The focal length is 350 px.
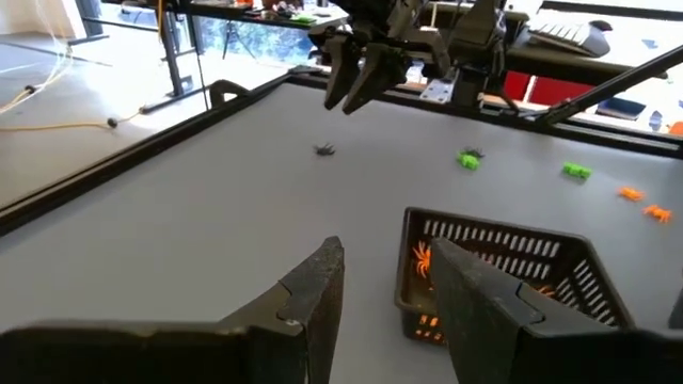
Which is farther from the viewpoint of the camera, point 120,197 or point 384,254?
point 120,197

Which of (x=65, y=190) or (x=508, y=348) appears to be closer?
(x=508, y=348)

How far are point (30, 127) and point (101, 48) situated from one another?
69.44 inches

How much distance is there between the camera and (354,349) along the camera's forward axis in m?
0.257

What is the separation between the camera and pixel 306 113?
610 mm

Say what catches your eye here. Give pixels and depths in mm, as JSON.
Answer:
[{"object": "tiny black plastic spider", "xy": [324, 149], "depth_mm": 501}]

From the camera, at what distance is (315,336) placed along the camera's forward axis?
0.221ft

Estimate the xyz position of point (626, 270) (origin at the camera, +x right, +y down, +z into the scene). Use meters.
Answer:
(0.282, 0.075, 0.342)

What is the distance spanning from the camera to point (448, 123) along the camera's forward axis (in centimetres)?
61.6

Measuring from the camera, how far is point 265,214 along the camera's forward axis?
14.89 inches

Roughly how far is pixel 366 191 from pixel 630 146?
1.547 ft

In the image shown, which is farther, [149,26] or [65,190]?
[149,26]

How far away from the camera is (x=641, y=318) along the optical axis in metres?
0.295

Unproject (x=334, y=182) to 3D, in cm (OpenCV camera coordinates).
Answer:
(-1.3, -1.6, 43.9)

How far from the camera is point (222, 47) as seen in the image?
352.1 cm

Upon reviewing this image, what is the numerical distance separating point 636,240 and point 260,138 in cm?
49.5

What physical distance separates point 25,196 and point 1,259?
7.7 centimetres

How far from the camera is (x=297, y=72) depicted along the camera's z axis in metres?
0.753
